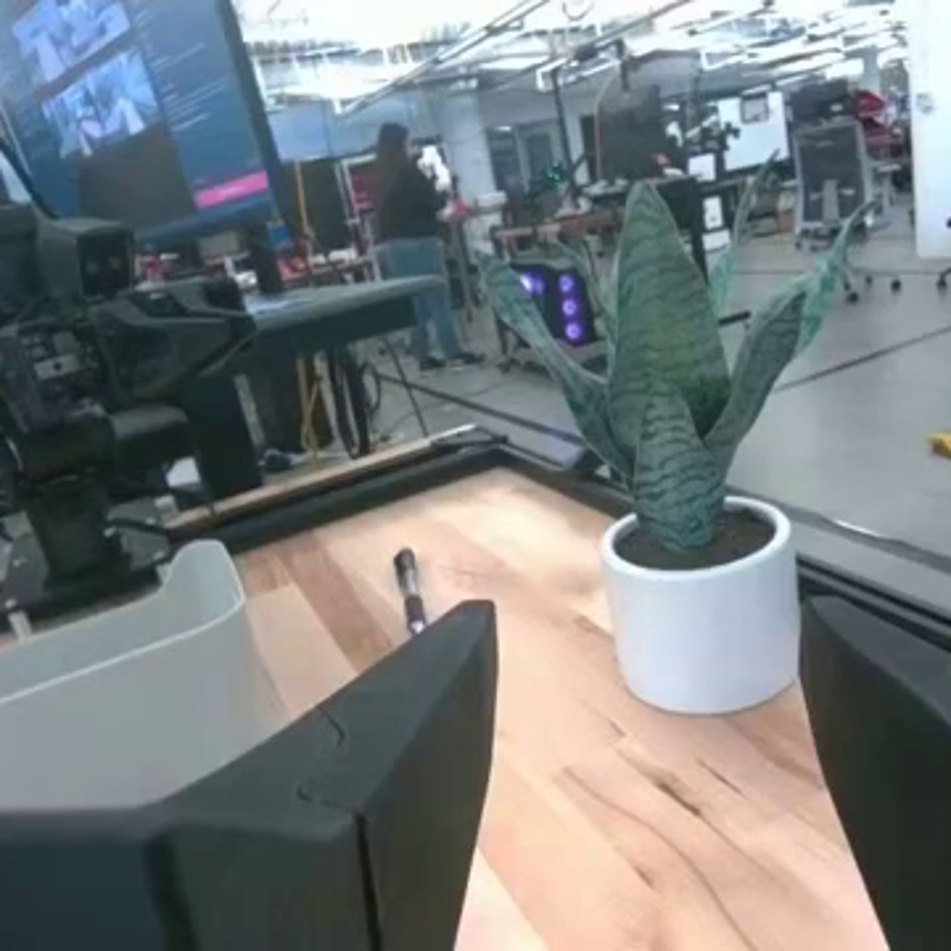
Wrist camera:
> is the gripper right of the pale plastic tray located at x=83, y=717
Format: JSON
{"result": true}
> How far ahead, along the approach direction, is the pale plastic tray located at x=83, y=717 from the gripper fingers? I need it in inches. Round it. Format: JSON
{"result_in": 10}
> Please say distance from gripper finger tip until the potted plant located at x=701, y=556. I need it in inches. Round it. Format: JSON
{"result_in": 12}
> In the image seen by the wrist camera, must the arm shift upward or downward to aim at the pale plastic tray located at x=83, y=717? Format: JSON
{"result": "down"}
